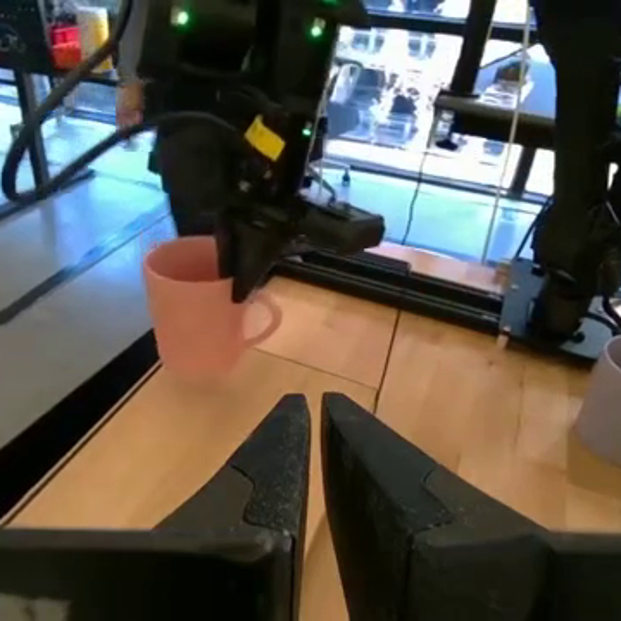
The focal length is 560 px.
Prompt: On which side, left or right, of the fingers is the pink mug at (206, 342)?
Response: Left.

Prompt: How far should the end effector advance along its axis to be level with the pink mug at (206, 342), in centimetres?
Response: Approx. 34.2 centimetres.

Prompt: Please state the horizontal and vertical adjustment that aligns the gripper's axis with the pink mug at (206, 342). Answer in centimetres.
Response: Left 5.6 centimetres, down 12.7 centimetres.

